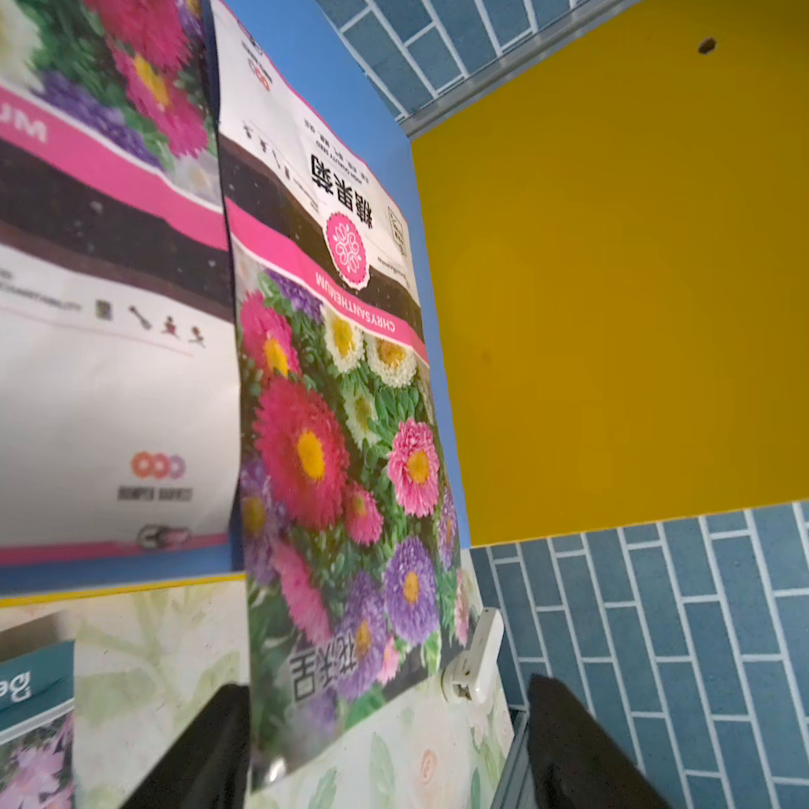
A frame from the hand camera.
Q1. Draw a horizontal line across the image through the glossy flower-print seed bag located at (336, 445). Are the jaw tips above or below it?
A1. Below.

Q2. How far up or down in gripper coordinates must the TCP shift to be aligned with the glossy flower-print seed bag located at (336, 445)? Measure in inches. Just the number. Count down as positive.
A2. -1.0

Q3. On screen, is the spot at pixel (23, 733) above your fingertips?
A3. No.

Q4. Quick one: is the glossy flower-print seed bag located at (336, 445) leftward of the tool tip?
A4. Yes.

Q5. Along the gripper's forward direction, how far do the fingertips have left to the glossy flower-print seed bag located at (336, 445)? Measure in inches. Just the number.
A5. 1.9

